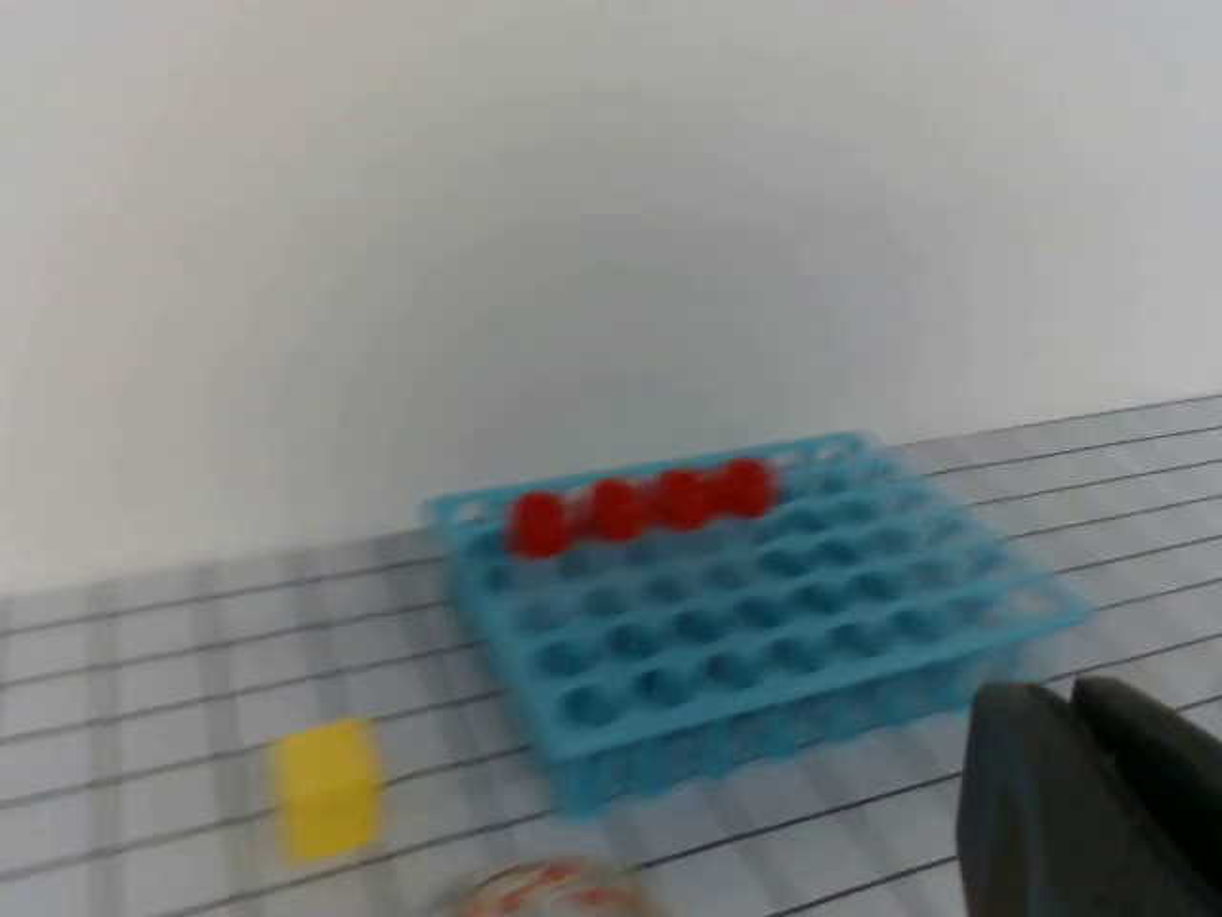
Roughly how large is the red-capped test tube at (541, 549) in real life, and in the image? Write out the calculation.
True size ≈ 4.6 cm
Endpoints: (541, 491), (541, 587)
Size in the image = 587 - 491 = 96 px
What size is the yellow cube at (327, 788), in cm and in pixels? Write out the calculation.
True size ≈ 5.0 cm
Endpoints: (315, 729), (341, 851)
Size in the image = √((341 - 315)² + (851 - 729)²) = 125 px
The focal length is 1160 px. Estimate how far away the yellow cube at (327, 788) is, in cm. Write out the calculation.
Depth = focal length × true size / size in the image = 1160 × 5.0 / 125 = 46.4 cm
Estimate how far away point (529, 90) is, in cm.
59.5
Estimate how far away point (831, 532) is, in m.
0.62
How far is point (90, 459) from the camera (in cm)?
60.3
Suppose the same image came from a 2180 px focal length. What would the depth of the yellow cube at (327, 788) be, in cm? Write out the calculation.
Depth = focal length × true size / size in the image = 2180 × 5.0 / 125 = 87.2 cm
